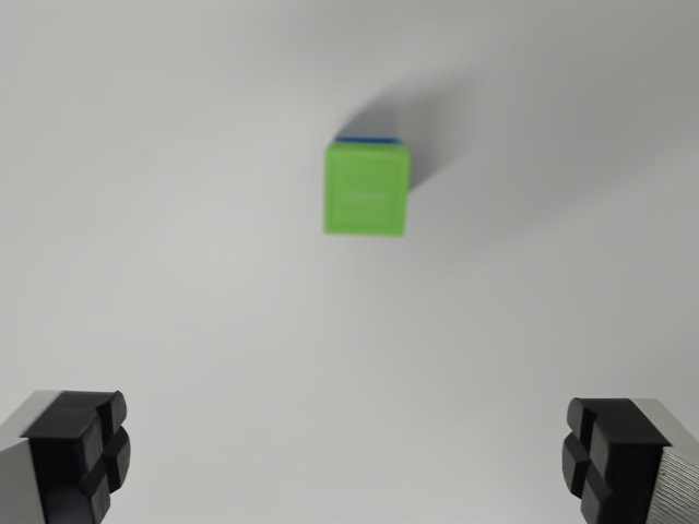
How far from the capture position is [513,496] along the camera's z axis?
54.4 centimetres

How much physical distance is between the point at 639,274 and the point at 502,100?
0.624 ft

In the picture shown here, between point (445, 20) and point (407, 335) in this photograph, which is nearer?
point (445, 20)

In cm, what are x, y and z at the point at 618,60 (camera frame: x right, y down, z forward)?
(19.9, -15.4, 42.2)

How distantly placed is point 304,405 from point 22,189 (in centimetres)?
30.2

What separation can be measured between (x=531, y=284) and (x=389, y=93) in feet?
0.659

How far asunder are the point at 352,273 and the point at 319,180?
3.32 inches

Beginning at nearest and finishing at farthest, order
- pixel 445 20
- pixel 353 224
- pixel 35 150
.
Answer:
pixel 353 224 < pixel 445 20 < pixel 35 150

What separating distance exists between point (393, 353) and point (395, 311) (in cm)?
4.0

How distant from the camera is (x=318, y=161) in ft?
1.469

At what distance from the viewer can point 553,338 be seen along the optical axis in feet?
1.614

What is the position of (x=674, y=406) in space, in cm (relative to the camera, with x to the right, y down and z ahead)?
(29.2, 13.1, 51.2)

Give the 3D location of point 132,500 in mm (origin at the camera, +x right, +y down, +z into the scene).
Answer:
(-221, 233, 549)

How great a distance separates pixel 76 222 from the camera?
1.526 ft

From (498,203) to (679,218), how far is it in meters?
0.149

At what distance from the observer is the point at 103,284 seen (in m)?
0.481

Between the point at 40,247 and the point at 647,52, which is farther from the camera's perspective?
the point at 40,247

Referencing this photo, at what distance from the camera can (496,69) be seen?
0.425 m

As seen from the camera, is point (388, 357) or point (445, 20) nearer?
point (445, 20)

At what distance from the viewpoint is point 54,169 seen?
452mm

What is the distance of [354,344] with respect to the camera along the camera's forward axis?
1.627 feet

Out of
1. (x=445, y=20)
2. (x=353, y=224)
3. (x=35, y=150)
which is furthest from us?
(x=35, y=150)

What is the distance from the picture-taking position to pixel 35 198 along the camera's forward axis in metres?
0.459
